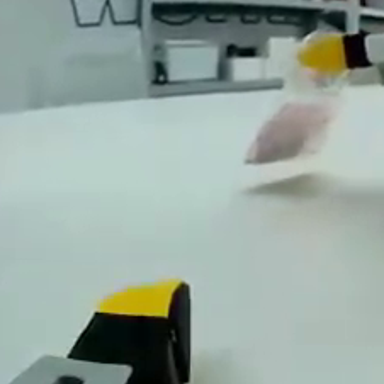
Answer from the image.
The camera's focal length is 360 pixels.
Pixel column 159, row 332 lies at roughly 9 cm from the camera.
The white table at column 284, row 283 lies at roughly 18 cm from the camera.
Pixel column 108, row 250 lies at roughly 23 cm from the camera.
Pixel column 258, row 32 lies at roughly 275 cm from the camera.
